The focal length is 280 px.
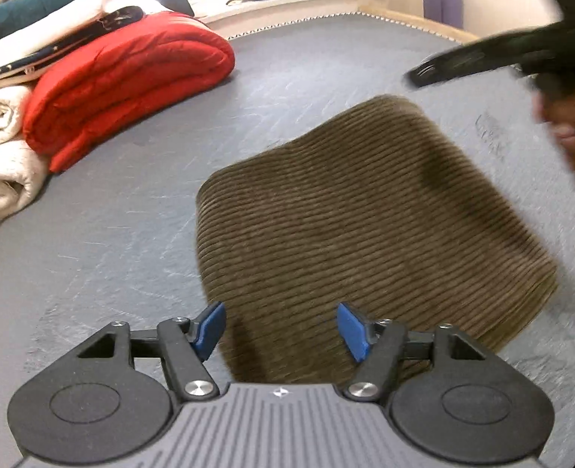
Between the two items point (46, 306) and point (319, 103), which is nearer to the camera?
point (46, 306)

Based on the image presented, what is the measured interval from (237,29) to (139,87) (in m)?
0.739

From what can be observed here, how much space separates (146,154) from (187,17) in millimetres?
454

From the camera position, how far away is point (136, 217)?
0.385 meters

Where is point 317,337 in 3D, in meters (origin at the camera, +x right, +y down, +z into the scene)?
(0.019, 0.066, 0.171)

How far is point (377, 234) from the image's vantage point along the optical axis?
0.677ft

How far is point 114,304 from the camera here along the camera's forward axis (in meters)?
0.293

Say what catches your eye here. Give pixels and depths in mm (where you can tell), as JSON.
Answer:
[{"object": "pants", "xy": [367, 233], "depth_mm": 208}, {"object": "red quilted blanket", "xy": [123, 86], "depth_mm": 528}, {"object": "cream fleecy blanket", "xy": [10, 164]}]

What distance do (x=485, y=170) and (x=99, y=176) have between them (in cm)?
71.5

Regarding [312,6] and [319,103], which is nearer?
[319,103]

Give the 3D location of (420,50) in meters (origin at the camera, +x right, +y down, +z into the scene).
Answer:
(0.418, -0.580, 0.674)

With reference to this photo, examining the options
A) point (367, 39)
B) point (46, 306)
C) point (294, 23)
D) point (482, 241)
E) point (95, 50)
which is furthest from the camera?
point (294, 23)

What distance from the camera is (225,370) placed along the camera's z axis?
0.226m

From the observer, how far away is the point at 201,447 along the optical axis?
41 millimetres

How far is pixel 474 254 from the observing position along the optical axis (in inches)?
7.23

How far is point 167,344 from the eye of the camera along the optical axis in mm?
81

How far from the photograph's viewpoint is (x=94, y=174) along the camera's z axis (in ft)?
1.669

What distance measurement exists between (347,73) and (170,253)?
56.4cm
